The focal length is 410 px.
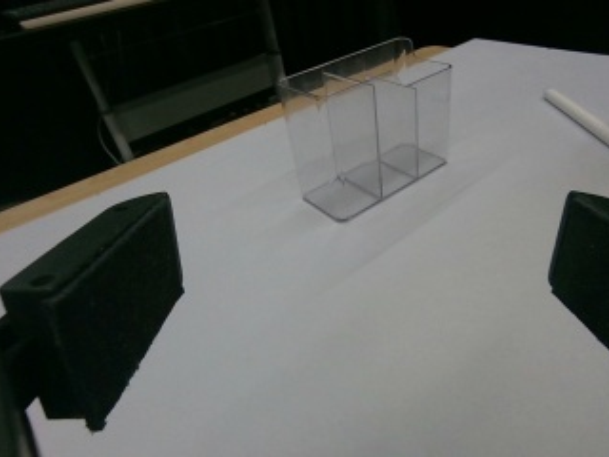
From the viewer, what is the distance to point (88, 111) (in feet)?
5.23

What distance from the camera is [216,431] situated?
20.1cm

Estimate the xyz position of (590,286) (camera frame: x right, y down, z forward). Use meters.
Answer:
(0.058, 0.012, 0.079)

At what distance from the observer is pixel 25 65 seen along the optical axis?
1478mm

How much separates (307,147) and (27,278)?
269mm

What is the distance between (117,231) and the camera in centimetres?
7.8

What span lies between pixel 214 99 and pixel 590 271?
1706mm

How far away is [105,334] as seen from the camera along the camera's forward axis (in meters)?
0.07

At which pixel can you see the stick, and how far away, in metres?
(589, 124), 0.358 metres

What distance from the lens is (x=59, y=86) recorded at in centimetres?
153.2

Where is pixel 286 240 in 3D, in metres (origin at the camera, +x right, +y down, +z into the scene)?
(-0.013, 0.009, 0.316)

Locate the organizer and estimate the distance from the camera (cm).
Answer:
[366,124], 29.1 cm

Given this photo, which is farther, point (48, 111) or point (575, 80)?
point (48, 111)

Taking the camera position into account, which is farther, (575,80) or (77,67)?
(77,67)

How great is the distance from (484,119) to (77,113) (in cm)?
158.5

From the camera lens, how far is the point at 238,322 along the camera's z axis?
0.26 m

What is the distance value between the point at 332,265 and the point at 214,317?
0.275 ft

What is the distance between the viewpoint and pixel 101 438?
0.21 meters

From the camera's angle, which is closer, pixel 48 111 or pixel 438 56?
pixel 438 56
